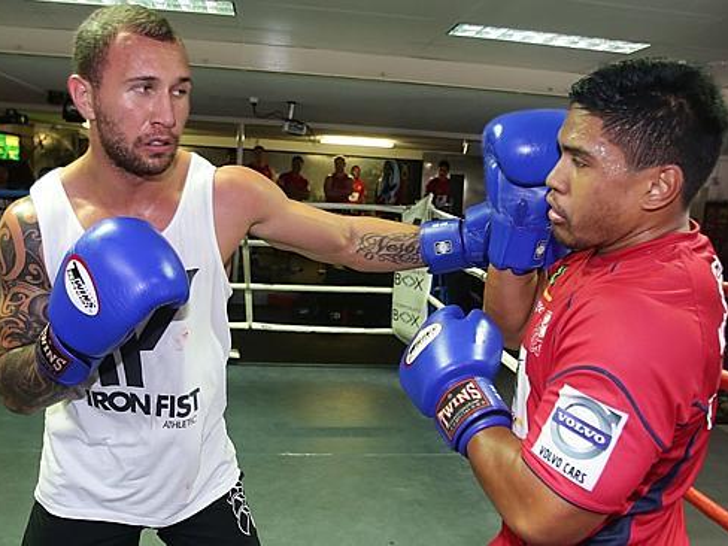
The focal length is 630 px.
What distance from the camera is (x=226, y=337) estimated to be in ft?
4.41

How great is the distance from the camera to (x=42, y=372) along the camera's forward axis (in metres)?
1.06

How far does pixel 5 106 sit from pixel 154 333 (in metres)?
8.54

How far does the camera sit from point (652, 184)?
2.72ft

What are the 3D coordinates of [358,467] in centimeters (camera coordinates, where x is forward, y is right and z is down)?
(283, -2, 87)

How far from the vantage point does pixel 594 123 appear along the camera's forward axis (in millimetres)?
841

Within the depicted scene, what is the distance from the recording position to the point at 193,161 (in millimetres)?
1350

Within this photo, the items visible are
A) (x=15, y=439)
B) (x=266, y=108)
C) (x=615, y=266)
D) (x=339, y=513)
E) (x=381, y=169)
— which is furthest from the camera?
(x=381, y=169)

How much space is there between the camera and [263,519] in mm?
2341

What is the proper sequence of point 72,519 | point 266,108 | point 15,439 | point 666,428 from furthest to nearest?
point 266,108 > point 15,439 > point 72,519 > point 666,428

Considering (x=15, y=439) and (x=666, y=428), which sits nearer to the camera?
(x=666, y=428)

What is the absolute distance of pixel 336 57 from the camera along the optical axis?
4952mm

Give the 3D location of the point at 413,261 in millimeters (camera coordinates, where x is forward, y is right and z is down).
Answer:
(1516, 120, -27)

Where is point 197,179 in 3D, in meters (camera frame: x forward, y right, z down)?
(1.30, -0.34, -0.19)

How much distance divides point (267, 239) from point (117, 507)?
634mm

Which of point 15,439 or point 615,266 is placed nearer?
point 615,266

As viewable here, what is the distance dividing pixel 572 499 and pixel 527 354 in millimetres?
315

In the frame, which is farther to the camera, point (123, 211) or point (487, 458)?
point (123, 211)

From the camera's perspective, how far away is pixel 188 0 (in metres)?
3.92

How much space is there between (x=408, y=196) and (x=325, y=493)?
7919mm

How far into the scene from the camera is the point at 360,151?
9939 millimetres

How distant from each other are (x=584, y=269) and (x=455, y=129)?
778 cm

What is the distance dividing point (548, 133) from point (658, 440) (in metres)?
0.61
